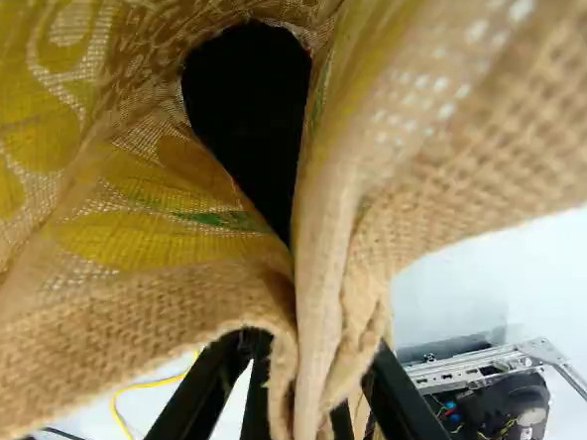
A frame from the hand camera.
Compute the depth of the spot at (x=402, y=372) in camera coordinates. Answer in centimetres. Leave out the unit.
10
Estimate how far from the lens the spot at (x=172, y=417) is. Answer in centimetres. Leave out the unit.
8
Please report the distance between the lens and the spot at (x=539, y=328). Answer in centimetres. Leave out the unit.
52
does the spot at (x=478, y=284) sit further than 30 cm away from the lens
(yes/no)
Yes.
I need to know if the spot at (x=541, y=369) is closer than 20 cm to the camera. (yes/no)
No.
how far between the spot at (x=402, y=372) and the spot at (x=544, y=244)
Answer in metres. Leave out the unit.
0.56
